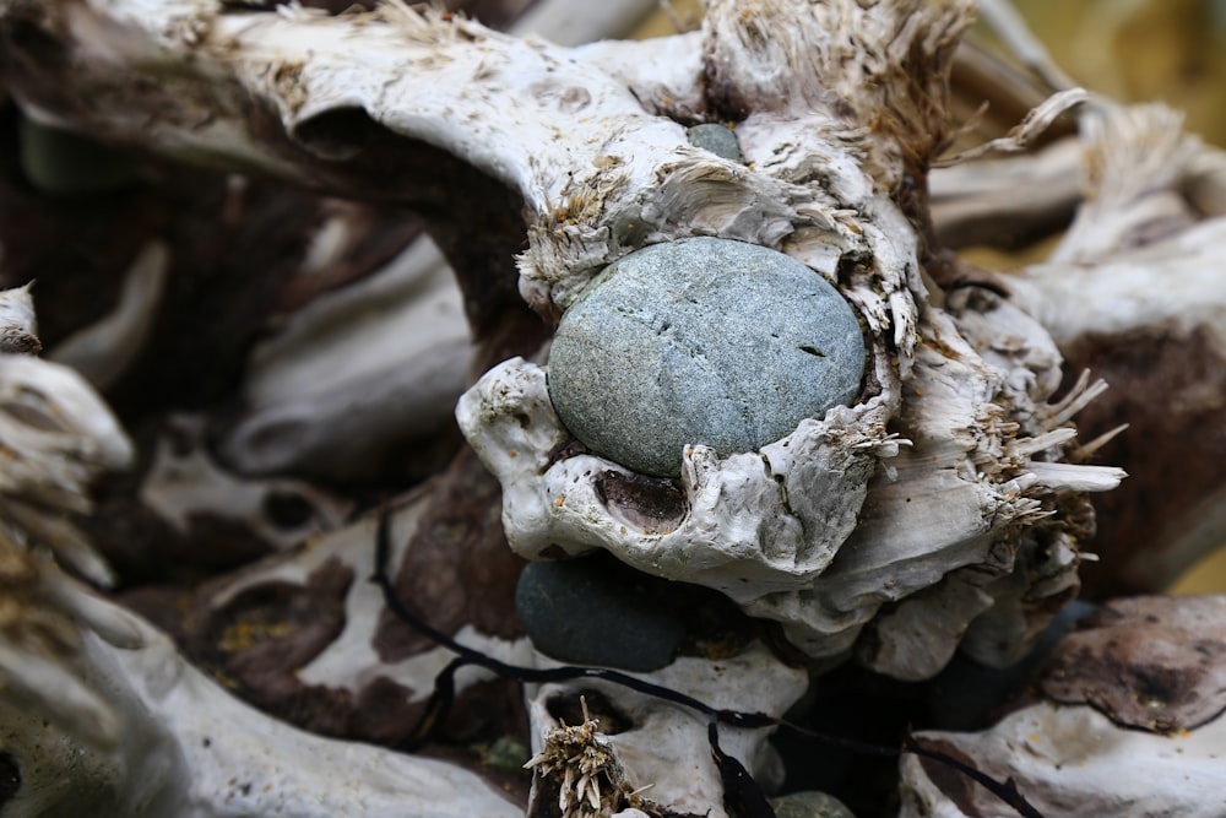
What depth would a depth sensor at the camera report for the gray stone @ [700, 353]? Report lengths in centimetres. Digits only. 38.1
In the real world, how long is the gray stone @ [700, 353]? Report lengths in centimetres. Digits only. 7.8
